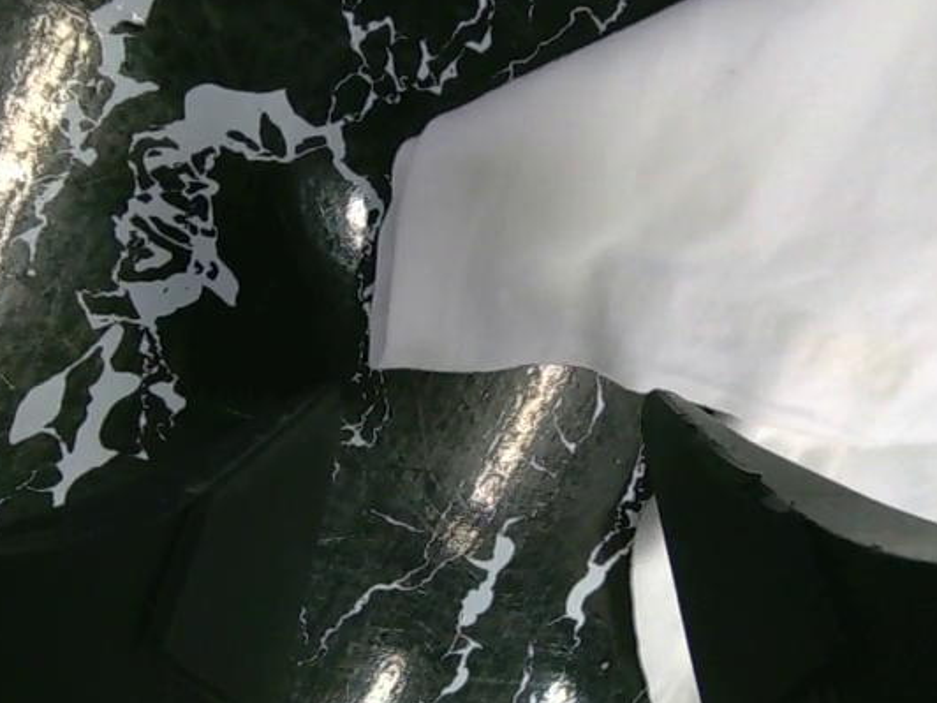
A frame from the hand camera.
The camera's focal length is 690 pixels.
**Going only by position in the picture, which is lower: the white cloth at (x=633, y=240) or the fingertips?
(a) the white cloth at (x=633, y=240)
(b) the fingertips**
b

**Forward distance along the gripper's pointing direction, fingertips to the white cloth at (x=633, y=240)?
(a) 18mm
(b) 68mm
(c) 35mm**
c

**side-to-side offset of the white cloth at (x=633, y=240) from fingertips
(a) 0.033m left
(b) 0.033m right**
b

